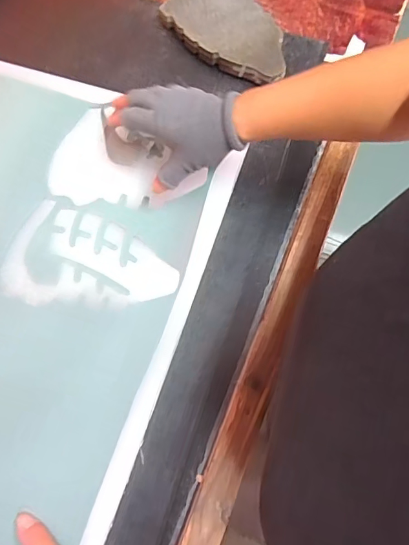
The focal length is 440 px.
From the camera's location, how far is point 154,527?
1.420 feet

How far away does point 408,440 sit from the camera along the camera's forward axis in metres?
0.187

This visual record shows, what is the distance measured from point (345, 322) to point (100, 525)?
0.319 meters

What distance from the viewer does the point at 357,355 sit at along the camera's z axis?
22.6 cm

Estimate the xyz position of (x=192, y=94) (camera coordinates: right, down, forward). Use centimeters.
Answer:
(-1.2, -18.3, 44.7)

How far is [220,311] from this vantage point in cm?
49.2

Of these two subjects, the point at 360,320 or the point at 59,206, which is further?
the point at 59,206

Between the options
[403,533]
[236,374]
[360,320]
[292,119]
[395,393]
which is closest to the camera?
[403,533]

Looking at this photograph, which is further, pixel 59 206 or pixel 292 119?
pixel 59 206

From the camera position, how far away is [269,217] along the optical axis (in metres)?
0.515

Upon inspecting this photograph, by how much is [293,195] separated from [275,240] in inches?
2.39

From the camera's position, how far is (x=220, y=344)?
0.482 m

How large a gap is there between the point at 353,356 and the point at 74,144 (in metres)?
0.406

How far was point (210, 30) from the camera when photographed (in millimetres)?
557

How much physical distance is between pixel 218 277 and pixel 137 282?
9.2cm

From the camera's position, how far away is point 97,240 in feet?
1.581

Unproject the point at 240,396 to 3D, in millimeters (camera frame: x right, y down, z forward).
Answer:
(35, 123, 439)

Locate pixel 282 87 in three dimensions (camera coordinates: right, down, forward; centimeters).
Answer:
(7.2, -17.0, 39.9)

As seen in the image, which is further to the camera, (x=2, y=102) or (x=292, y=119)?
(x=2, y=102)

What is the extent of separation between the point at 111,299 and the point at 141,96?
0.211 meters

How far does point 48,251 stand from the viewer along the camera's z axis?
481 millimetres

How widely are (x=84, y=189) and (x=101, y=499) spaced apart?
31.9cm

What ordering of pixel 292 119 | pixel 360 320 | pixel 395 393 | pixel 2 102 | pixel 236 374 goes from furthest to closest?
pixel 2 102 → pixel 236 374 → pixel 292 119 → pixel 360 320 → pixel 395 393
